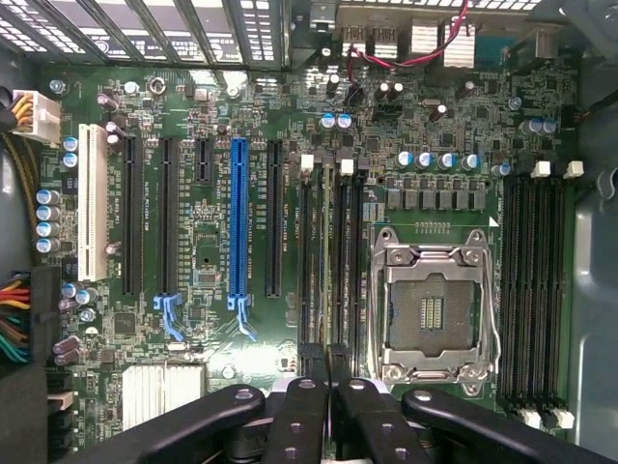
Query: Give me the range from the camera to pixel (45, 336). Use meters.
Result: Roughly 0.206 meters.
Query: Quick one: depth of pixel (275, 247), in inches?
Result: That's 8.9 inches.
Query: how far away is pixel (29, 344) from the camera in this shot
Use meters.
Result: Around 0.198 meters.
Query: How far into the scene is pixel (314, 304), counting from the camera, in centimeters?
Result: Approximately 22.7 centimeters.
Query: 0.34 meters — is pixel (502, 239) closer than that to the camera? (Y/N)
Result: Y
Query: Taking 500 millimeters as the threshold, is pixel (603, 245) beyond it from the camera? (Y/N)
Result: N
